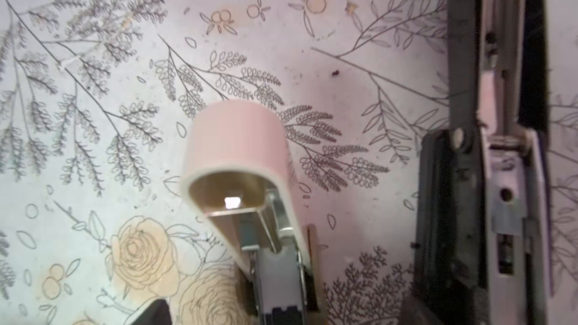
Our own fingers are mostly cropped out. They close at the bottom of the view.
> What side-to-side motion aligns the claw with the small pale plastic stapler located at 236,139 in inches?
Left: 0.3 in
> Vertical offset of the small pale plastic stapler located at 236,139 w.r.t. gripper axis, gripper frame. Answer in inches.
Up: 2.4 in
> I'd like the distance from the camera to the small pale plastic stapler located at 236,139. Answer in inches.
Around 2.3 in
